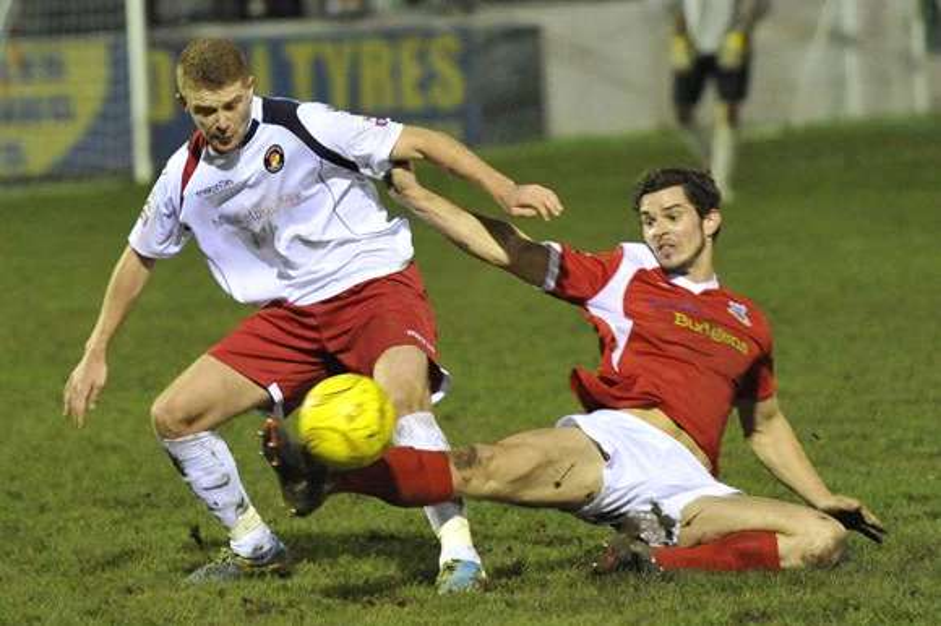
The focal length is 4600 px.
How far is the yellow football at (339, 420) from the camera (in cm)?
1246.1
